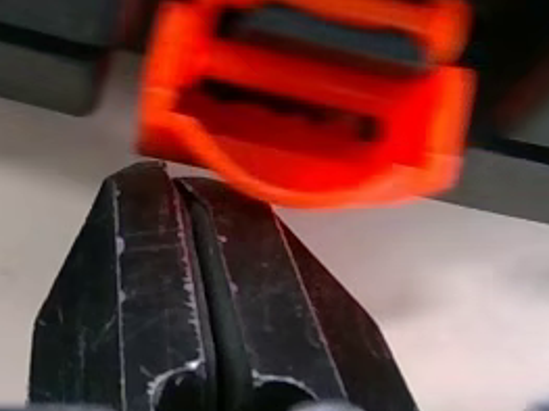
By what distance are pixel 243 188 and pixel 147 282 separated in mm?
14

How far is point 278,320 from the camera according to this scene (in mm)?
69

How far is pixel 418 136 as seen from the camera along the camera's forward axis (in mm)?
77

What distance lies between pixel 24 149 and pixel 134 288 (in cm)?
3.8

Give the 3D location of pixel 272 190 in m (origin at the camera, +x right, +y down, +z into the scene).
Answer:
(0.000, -0.001, 0.076)

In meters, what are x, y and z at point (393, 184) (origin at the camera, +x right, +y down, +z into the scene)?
(0.010, -0.002, 0.076)

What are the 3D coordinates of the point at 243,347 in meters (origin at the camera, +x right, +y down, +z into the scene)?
(-0.003, 0.011, 0.066)

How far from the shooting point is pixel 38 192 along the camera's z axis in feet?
0.319

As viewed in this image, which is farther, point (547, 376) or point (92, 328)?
point (547, 376)

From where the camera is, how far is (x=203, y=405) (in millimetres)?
65

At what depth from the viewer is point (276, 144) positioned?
0.257 feet

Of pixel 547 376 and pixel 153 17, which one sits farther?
pixel 547 376

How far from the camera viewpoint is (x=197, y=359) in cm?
6.3

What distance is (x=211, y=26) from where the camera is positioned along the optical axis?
7.2 cm

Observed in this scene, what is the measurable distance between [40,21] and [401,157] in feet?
0.111

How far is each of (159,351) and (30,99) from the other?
0.130 feet

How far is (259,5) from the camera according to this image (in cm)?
7.2

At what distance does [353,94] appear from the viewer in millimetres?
74

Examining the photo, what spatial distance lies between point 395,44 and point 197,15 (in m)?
0.017

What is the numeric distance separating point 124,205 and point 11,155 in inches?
1.07

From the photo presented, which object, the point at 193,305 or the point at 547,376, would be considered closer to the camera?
the point at 193,305
